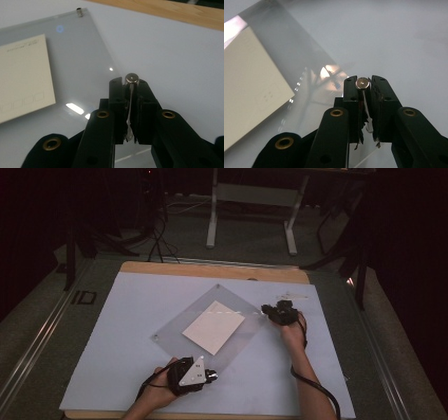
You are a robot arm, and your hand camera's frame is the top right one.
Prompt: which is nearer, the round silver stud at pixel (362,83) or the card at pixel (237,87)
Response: round silver stud

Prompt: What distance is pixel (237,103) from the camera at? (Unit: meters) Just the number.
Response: 0.207

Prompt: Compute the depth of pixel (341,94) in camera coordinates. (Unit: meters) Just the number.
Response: 0.175

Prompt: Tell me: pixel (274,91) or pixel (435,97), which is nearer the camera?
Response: pixel (435,97)

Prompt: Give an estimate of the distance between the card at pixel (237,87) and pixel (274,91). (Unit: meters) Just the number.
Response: 0.064

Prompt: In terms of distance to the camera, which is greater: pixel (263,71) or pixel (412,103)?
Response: pixel (263,71)

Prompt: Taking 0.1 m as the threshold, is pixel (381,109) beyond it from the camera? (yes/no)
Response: no

